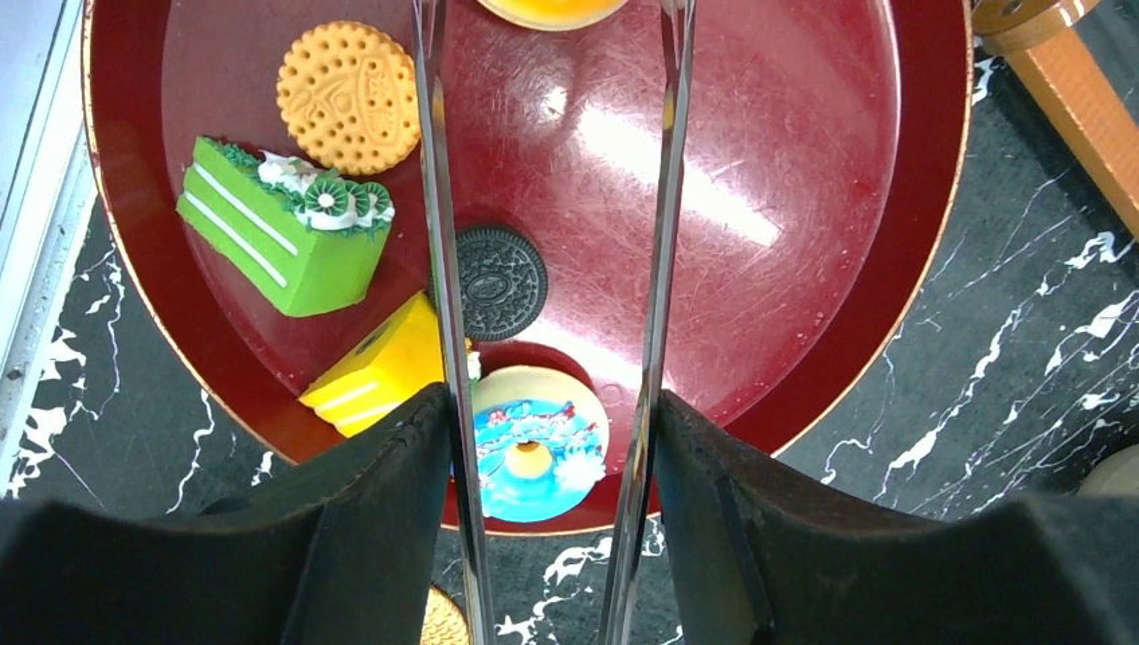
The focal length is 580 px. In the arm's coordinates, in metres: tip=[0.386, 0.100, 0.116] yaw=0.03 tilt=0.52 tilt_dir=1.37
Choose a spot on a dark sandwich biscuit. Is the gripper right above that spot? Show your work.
Dark sandwich biscuit: at (500, 278)
Going straight down, the gripper lands at: (524, 297)
Error right in the picture ≈ -0.009 m
Error up in the picture ≈ 0.008 m
Picture right, in the arm's axes = (cos(yaw), sin(yaw)) = (cos(0.03), sin(0.03)) = (1.000, 0.030)
Picture up, in the arm's axes = (-sin(yaw), cos(yaw)) = (-0.030, 1.000)
Move = error right × picture right + error up × picture up = -0.009 × (1.000, 0.030) + 0.008 × (-0.030, 1.000) = (-0.009, 0.008) m
New position = tip + move = (0.386, 0.100) + (-0.009, 0.008) = (0.377, 0.108) m
Length of the move = √((-0.009)² + 0.008²) = 0.012 m
Lined up (within 0.02 m)? 0.012 < 0.02, so yes
